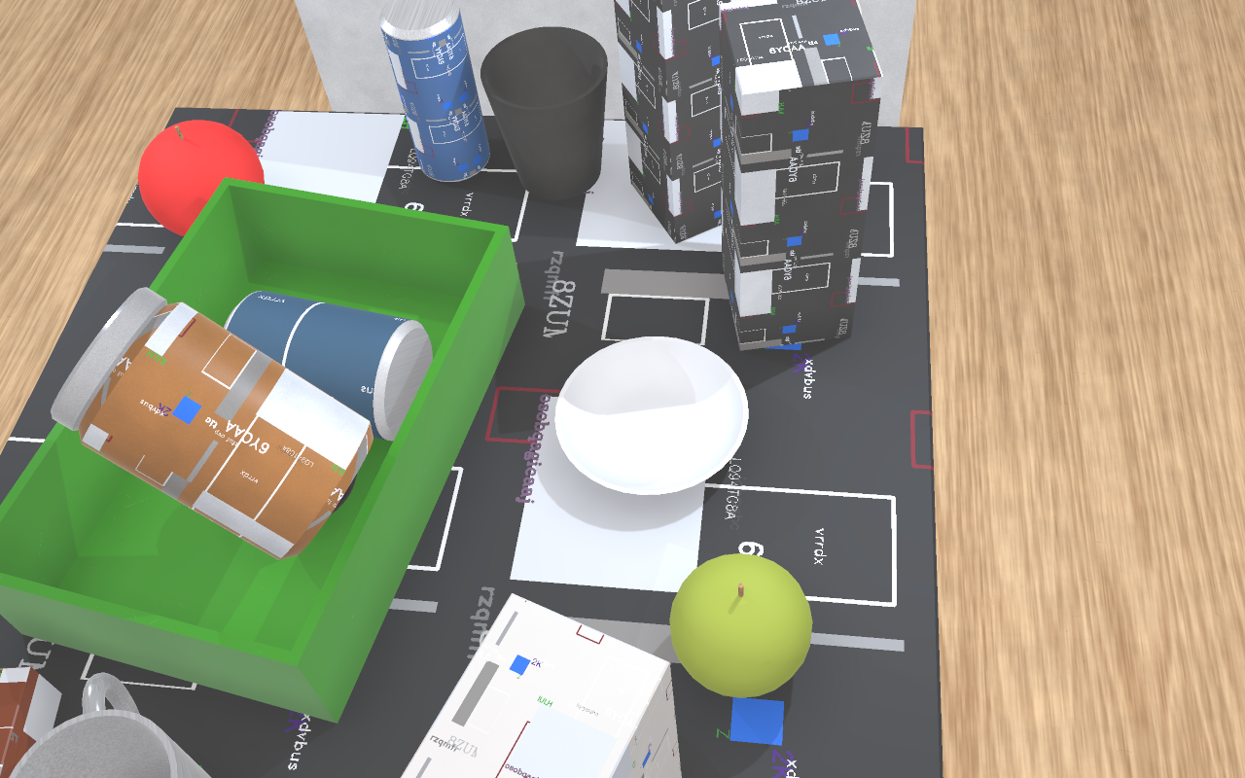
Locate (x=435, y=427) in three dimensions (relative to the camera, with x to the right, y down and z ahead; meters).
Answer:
(-0.108, 0.022, 0.699)

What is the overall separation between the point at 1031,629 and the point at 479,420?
0.951 metres

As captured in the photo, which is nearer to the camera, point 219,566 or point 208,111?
point 219,566

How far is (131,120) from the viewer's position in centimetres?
214.9

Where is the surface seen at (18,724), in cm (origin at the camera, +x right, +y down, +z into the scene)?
(-31.0, 17.3, 62.4)

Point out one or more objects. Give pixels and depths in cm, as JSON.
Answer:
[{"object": "bowl", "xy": [652, 415], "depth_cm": 74.5}, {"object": "mug", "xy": [107, 742], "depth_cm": 58.5}]

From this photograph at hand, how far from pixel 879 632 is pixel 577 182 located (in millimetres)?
383

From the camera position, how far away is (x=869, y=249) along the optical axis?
0.818 meters

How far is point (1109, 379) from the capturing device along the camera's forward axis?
166.6 cm

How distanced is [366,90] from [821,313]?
0.715 metres

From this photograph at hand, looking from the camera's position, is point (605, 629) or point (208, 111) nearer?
point (605, 629)

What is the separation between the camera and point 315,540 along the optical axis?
2.334 feet

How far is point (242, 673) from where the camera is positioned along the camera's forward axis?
2.047 feet

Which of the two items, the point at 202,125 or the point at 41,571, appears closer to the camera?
the point at 41,571

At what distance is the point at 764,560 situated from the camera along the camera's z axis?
622 millimetres

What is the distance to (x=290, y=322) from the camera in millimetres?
715

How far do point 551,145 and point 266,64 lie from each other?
1.581m

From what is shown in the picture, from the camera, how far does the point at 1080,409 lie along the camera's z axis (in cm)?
164.1
